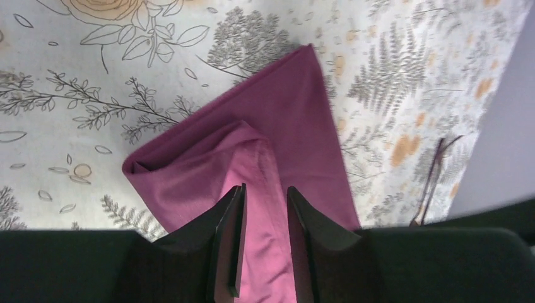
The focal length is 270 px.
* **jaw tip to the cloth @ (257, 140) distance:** 5.2 centimetres.
